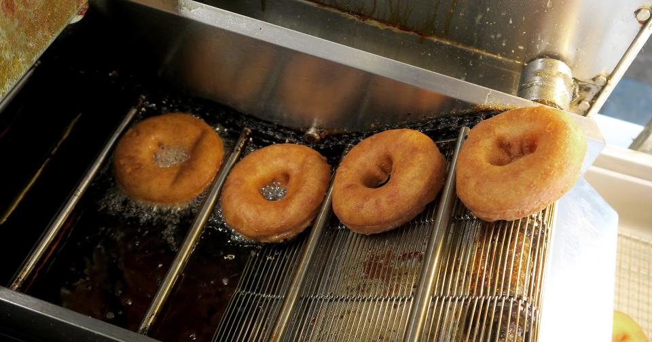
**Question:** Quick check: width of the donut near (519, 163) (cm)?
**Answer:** Roughly 8.6 cm

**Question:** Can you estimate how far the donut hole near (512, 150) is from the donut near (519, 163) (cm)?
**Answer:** Roughly 3.1 cm

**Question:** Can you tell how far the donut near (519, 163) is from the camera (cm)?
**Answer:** Roughly 48.2 cm

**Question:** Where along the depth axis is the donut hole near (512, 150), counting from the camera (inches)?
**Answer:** Roughly 20.1 in

